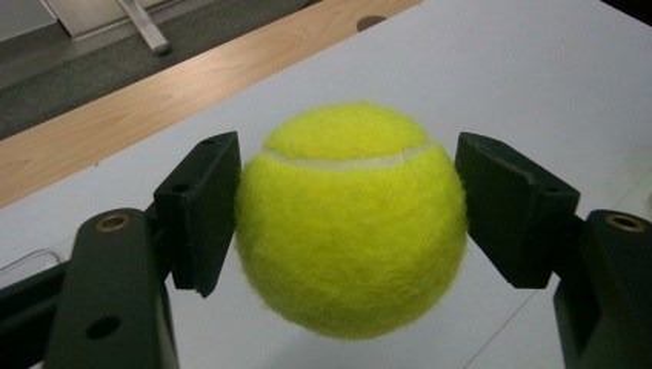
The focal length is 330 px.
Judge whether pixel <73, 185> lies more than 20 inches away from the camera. No.
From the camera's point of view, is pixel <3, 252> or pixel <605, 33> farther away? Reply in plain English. Pixel <605, 33> is further.
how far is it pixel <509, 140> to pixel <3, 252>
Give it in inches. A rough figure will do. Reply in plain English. Around 17 inches.
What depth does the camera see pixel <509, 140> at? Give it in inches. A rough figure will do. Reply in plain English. Roughly 12 inches.
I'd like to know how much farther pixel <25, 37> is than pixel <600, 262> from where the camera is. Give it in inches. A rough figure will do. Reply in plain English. Roughly 49 inches farther from the camera.
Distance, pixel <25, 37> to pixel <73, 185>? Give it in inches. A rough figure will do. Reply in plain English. It's about 60 inches.
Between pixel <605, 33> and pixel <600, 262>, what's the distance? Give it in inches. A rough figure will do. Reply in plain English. Around 19 inches.
